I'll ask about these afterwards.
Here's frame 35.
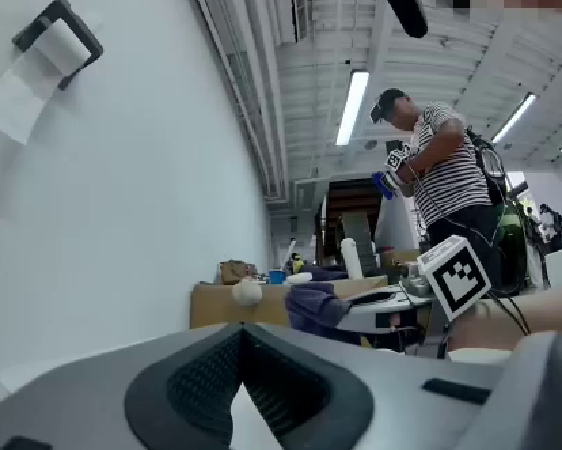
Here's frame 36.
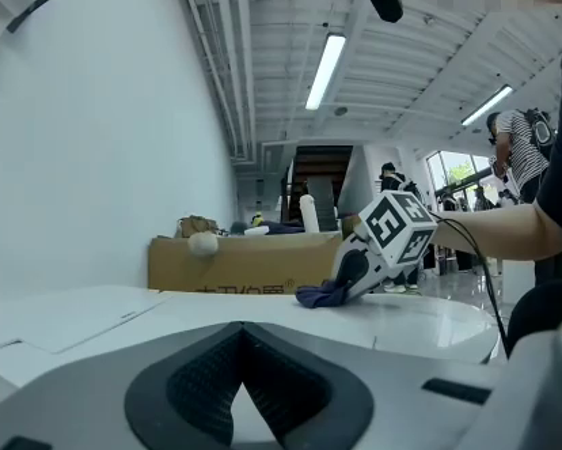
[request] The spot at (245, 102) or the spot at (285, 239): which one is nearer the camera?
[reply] The spot at (285, 239)
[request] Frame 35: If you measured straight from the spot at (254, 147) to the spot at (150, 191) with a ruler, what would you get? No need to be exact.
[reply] 251 centimetres
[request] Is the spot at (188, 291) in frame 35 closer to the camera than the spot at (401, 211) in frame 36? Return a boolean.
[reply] False
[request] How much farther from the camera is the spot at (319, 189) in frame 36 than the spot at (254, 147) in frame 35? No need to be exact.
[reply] 62 centimetres
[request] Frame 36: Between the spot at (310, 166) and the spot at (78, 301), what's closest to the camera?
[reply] The spot at (78, 301)
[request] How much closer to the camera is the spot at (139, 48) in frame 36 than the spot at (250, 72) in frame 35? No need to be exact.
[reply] 129 centimetres
